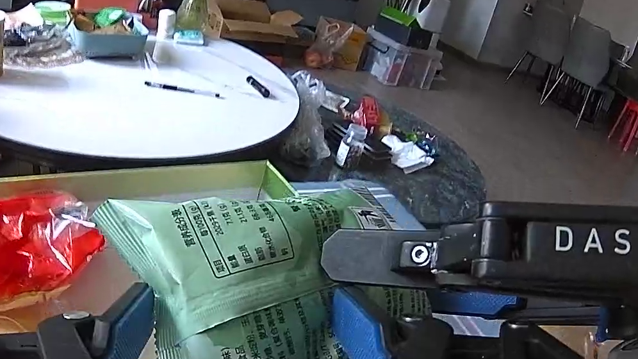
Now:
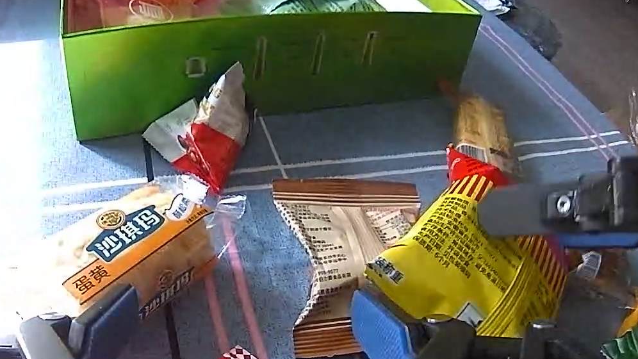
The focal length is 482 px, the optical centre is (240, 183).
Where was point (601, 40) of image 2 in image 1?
[517, 151]
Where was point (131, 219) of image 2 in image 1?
out of view
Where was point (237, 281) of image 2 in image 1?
out of view
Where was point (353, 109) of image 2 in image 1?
out of view
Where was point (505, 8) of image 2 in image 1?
[428, 159]
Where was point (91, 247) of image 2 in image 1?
out of view
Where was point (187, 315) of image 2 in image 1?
out of view
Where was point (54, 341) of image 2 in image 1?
on the gripper
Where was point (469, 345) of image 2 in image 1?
on the gripper
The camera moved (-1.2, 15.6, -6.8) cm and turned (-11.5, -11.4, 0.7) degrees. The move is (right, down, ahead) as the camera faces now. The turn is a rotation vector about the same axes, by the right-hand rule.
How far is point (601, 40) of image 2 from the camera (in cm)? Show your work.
Match in image 1: (517, 151)
Lens distortion: too large to triangulate
Depth ≈ 202.4 cm
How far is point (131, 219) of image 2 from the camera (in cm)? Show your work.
Match in image 1: out of view, so can't triangulate
Depth ≈ 17.8 cm
